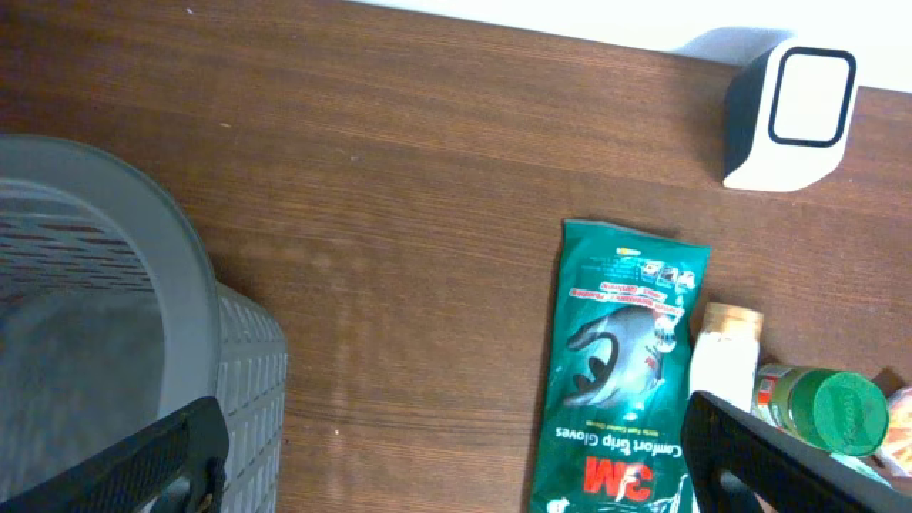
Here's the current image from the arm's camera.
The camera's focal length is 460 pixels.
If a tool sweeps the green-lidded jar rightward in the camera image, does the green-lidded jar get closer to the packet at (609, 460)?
No.
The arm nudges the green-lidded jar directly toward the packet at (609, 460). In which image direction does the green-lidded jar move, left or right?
Left.
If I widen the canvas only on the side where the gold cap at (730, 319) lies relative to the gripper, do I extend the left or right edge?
Right.
